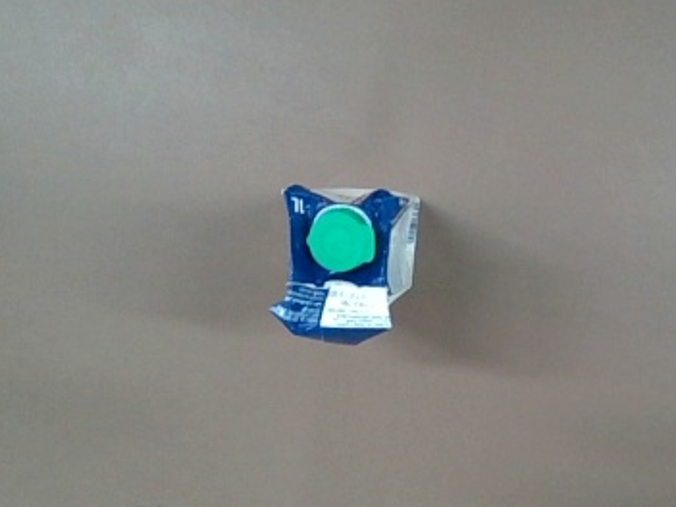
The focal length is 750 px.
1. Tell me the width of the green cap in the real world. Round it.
~3 centimetres
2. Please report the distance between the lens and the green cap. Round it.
~38 centimetres
